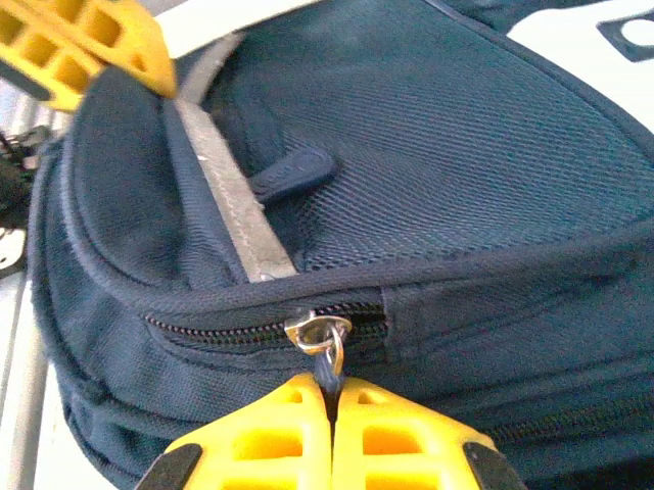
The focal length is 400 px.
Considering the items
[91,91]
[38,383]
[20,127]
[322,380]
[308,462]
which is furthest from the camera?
[20,127]

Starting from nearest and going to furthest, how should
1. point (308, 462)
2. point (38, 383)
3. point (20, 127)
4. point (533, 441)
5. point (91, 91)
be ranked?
point (308, 462) < point (533, 441) < point (91, 91) < point (38, 383) < point (20, 127)

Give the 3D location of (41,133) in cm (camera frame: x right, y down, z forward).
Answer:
(-32.0, -13.0, 44.5)

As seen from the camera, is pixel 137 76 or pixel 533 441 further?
pixel 137 76

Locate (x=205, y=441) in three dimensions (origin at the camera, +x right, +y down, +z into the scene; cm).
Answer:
(-2.0, 3.1, 6.4)

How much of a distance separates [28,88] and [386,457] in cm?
17.3

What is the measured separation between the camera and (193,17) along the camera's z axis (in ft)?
1.641

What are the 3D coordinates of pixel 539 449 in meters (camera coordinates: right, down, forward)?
(0.057, 0.054, 0.106)

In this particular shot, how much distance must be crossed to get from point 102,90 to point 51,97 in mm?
29

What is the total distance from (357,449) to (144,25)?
165 millimetres

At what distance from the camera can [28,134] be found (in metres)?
0.454

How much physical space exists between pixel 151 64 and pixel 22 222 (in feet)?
0.999

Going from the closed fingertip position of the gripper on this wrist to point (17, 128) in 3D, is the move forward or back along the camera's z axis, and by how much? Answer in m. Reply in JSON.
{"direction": "forward", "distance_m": 0.384}

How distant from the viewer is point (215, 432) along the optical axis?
67mm

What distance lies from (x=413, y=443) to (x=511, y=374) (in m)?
0.046

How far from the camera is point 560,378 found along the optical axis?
0.338 ft

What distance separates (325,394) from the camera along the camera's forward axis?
83 mm

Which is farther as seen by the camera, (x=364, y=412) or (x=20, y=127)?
(x=20, y=127)

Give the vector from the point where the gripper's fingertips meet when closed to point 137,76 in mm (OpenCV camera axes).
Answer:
(-74, -103, 62)

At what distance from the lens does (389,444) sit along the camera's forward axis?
0.072m

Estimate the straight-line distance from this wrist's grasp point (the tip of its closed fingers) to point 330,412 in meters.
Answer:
0.016

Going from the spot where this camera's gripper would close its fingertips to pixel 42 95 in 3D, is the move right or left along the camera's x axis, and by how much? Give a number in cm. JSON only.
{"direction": "left", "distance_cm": 10.7}

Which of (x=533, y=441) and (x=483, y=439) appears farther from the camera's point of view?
(x=533, y=441)

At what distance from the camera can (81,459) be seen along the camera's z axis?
0.766ft

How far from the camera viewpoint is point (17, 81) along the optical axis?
0.476 feet

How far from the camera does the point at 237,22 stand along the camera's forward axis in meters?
0.459

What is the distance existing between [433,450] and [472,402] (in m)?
0.048
